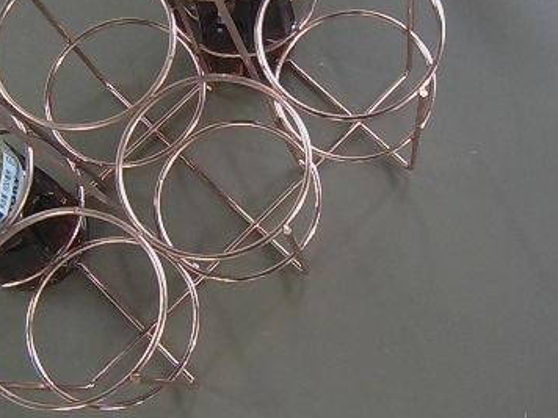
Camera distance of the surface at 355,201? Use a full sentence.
Looking through the camera, the surface at 355,201 is about 43.2 centimetres away.
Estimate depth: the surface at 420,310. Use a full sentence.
The surface at 420,310 lies at roughly 41.0 centimetres from the camera.
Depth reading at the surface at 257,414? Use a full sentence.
The surface at 257,414 lies at roughly 40.6 centimetres from the camera.
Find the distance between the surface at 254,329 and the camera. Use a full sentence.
In camera coordinates, the surface at 254,329 has a depth of 41.9 centimetres.
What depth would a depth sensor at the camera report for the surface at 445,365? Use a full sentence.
As far as I can tell, the surface at 445,365 is 39.9 centimetres from the camera.
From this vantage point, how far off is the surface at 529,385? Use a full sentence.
From where the picture was taken, the surface at 529,385 is about 39.0 centimetres away.
